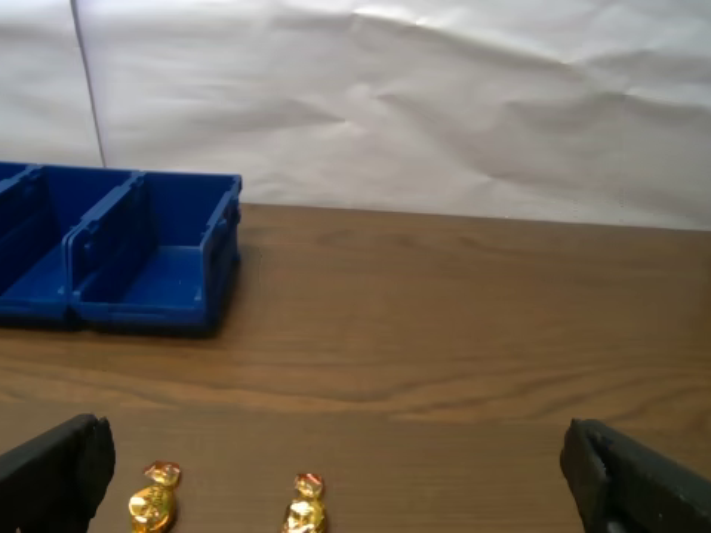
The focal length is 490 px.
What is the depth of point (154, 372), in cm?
34.2
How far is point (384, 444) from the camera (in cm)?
30.0
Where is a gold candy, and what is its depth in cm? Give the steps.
Location: (153, 504)
Edges: (131, 497), (174, 497)
Apparent size = 174 − 131 = 43 px
True size ≈ 2.1 cm
Distance = focal length × true size / apparent size = 490 × 2.1 / 43 = 23.9 cm
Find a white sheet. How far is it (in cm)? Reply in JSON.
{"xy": [557, 110], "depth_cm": 55.5}
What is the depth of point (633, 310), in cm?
45.5
